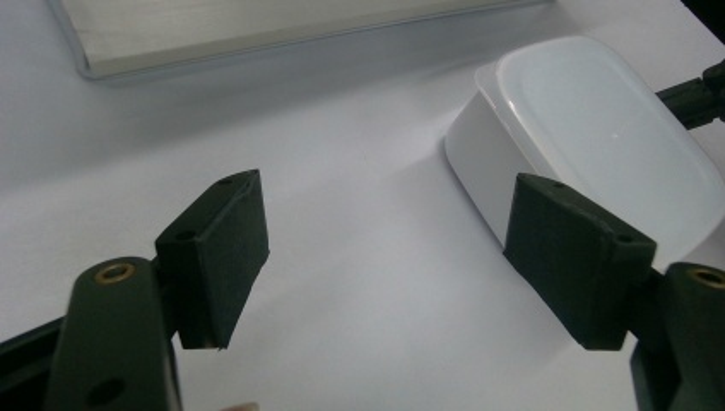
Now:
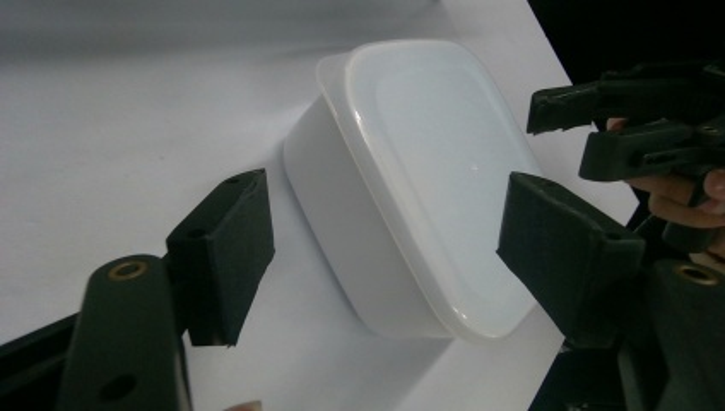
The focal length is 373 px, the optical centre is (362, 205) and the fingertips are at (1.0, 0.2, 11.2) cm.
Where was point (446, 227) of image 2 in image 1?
[596, 182]
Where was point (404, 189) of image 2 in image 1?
[555, 154]
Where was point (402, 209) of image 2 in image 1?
[556, 169]
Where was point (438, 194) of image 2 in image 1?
[584, 157]
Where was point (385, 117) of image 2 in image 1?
[532, 102]
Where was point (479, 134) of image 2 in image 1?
[615, 107]
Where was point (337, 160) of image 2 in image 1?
[495, 141]
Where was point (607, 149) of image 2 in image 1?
out of view
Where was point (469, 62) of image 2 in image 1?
[599, 50]
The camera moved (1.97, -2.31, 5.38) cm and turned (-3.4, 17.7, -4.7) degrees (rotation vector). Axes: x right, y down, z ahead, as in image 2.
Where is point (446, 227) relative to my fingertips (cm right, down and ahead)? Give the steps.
Match in image 1: (596, 182)
Lens distortion: small
Without the rotation = (596, 182) rotated by (3.4, -17.7, 4.7) degrees = (460, 176)
Shift in y = 176 - 227 = -51 px
Pixels from centre = 176 - 205 = -29 px
Depth = (focal length * move down - pixels from centre * move ahead) / shift = (373 * (-2.31) - (-29) * 5.38) / (-51) = (-861.63 - (-156.02)) / (-51) = -705.61 / (-51) = 13.8 cm
Right of the camera = (x - centre x) * depth / focal length = (446 - 362) * 13.8 / 373 = 3.1 cm
Down from the camera = (y - centre y) * depth / focal length = (227 - 205) * 13.8 / 373 = 0.8 cm
From the fingertips = (right, down, depth) - fingertips = (3.1, 0.8, 13.8) - (1.0, 0.2, 11.2) = (2.1, 0.6, 2.6) cm
Between the fingers? no
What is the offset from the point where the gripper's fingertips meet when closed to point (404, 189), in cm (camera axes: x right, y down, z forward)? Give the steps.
Match in image 1: (555, 154)
Lens distortion: small
Without the rotation = (555, 154) rotated by (3.4, -17.7, 4.7) degrees = (430, 148)
Shift in y = 148 - 189 = -41 px
Pixels from centre = 148 - 205 = -57 px
Depth = (focal length * move down - pixels from centre * move ahead) / shift = (373 * (-2.31) - (-57) * 5.38) / (-41) = (-861.63 - (-306.66)) / (-41) = -554.97 / (-41) = 13.5 cm
Right of the camera = (x - centre x) * depth / focal length = (404 - 362) * 13.5 / 373 = 1.5 cm
Down from the camera = (y - centre y) * depth / focal length = (189 - 205) * 13.5 / 373 = -0.6 cm
From the fingertips = (right, down, depth) - fingertips = (1.5, -0.6, 13.5) - (1.0, 0.2, 11.2) = (0.5, -0.8, 2.3) cm
Between the fingers? no
